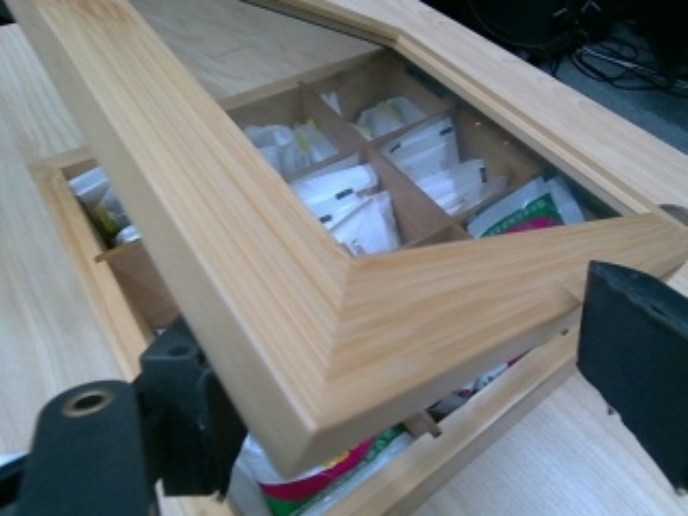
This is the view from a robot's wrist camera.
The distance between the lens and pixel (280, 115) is 29.3 centimetres.
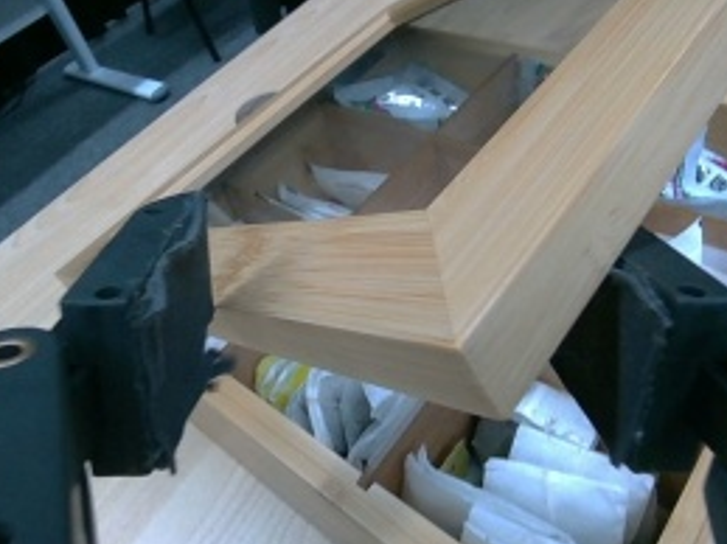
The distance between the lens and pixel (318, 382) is 20.8 centimetres.
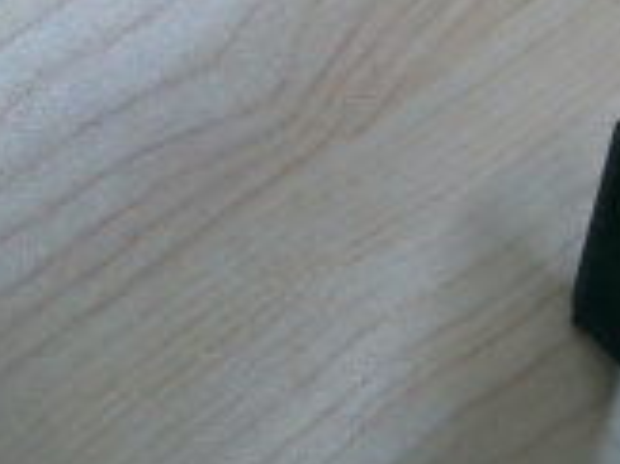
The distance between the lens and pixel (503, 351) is 10.1 centimetres.
